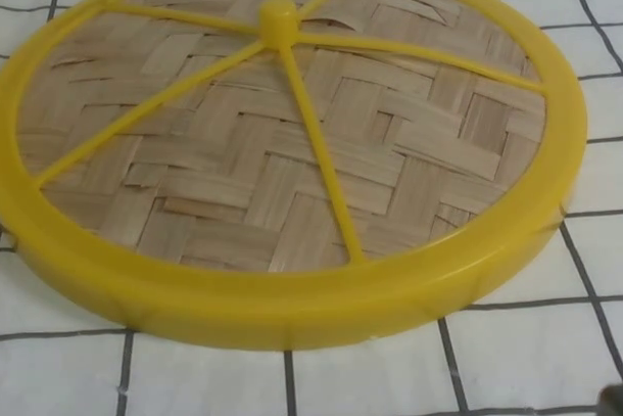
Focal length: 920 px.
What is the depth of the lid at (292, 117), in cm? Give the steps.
Physical size ≈ 20.8 cm
Endpoints: (12, 99), (583, 137)
Size in pixels = √((583 - 12)² + (137 - 99)²) = 572 px
Depth = focal length · physical size / size in pixels = 920 · 20.8 / 572 = 33.5 cm
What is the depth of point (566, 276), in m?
0.299
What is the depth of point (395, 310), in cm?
27.6
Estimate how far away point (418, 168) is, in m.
0.299
